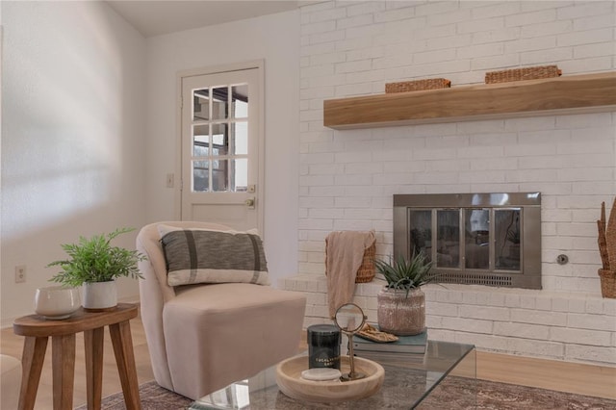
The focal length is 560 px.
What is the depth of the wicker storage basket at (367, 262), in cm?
372.1
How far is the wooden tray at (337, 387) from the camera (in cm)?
142.5
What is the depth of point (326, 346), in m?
1.558
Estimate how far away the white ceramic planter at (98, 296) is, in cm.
196.1
